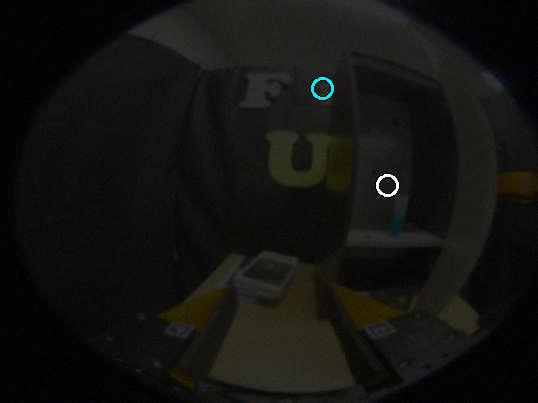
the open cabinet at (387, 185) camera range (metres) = 0.613
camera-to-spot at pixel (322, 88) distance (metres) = 0.887
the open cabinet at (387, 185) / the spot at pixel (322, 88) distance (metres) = 0.803
